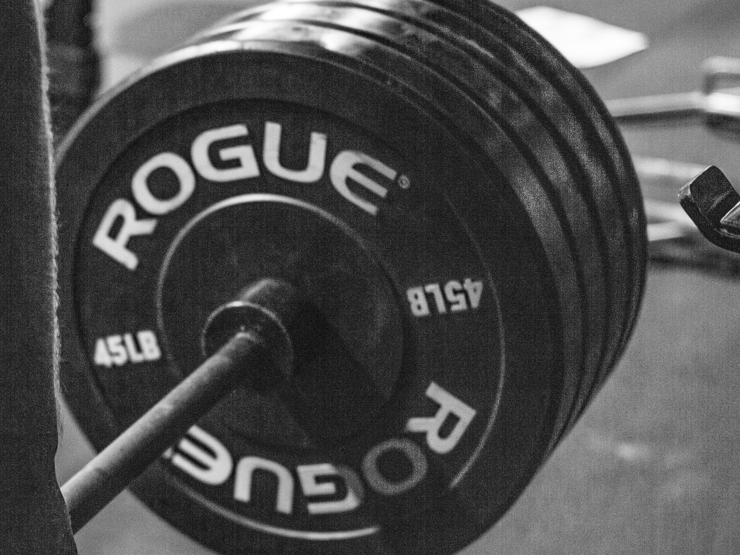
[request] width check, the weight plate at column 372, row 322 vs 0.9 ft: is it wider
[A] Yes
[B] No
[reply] [A] Yes
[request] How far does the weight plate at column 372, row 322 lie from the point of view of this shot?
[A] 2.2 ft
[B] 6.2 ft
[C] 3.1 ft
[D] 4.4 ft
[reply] [B] 6.2 ft
